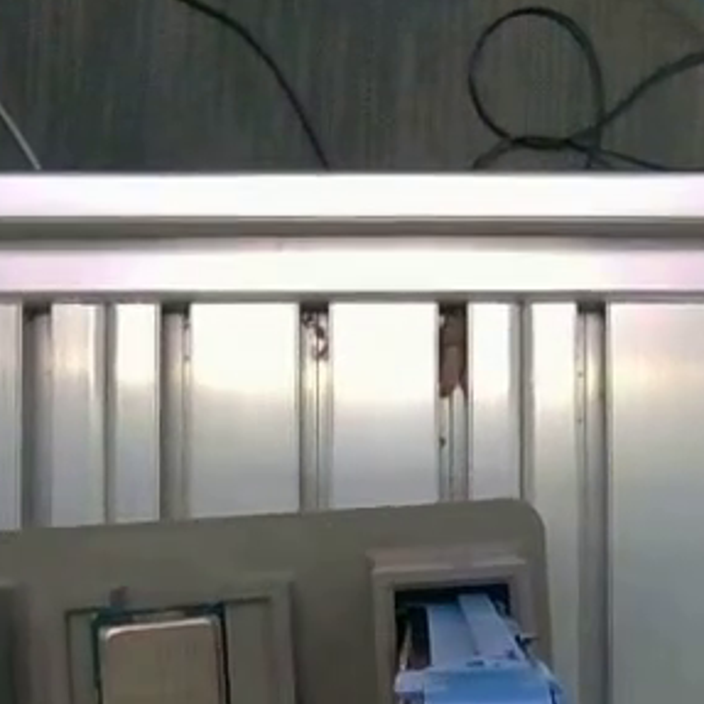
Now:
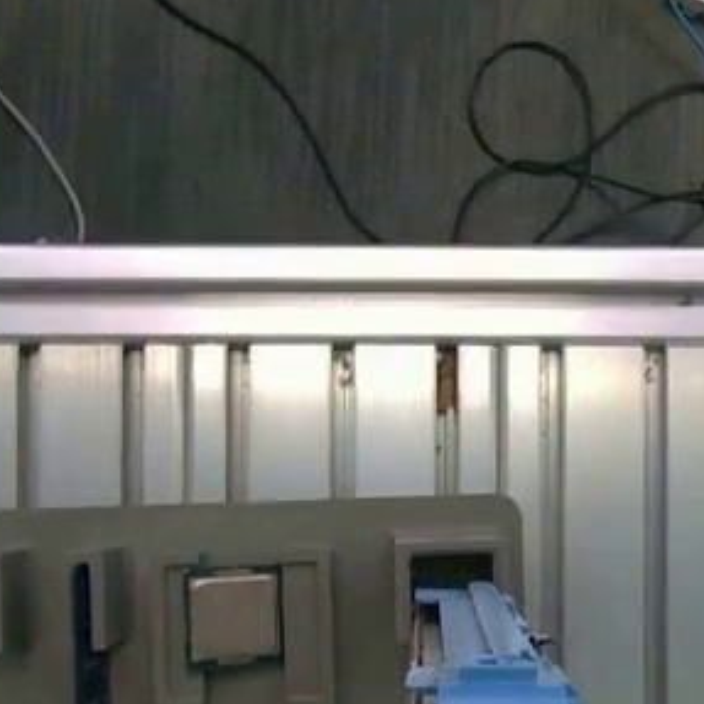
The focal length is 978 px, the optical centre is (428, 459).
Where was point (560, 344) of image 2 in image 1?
[602, 302]
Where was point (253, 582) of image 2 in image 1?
[187, 628]
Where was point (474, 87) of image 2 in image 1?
[475, 56]
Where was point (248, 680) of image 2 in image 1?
out of view
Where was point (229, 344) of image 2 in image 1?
[163, 304]
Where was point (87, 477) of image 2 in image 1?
out of view
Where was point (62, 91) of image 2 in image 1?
[30, 64]
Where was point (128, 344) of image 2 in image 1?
[31, 304]
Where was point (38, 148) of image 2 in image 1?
[4, 125]
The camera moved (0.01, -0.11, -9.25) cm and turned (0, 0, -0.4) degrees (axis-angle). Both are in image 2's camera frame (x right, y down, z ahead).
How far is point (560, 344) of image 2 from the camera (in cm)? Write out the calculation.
Match in image 1: (602, 302)
Lens distortion: small
Corrected for the turn = (602, 302) rotated by (0, 0, 0.4) degrees = (603, 303)
Shift in x = 603 - 560 = 43 px
Pixels from centre = 603 - 428 = 175 px
Depth = (focal length * move right - pixels from centre * move ahead) / shift = (978 * 0.01 - 175 * (-9.25)) / 43 = (9.78 - (-1618.75)) / 43 = 1628.53 / 43 = 37.9 cm
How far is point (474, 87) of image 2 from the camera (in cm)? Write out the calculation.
Match in image 1: (475, 56)
Lens distortion: small
Corrected for the turn = (475, 56) rotated by (0, 0, 0.4) degrees = (478, 56)
Shift in y = 56 - 87 = -31 px
Pixels from centre = 56 - 459 = -403 px
Depth = (focal length * move down - pixels from centre * move ahead) / shift = (978 * (-0.11) - (-403) * (-9.25)) / (-31) = (-107.58 - 3727.75) / (-31) = -3835.33 / (-31) = 123.7 cm
